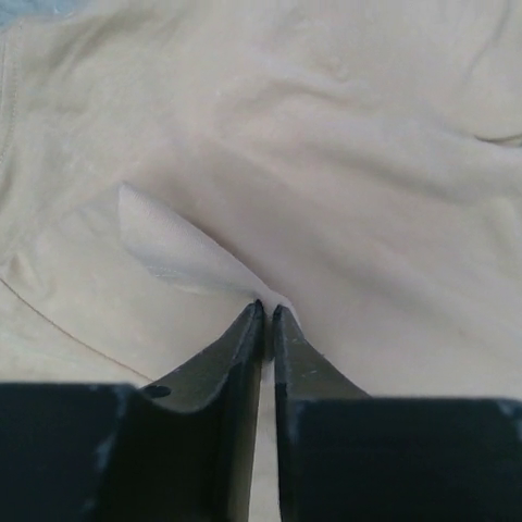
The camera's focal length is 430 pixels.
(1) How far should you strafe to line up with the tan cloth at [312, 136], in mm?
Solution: Right: 20 mm.
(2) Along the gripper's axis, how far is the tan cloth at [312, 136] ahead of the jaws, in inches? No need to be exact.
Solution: Approximately 5 in.
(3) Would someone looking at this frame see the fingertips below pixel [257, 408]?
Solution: No.
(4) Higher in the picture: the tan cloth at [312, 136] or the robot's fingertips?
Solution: The tan cloth at [312, 136].
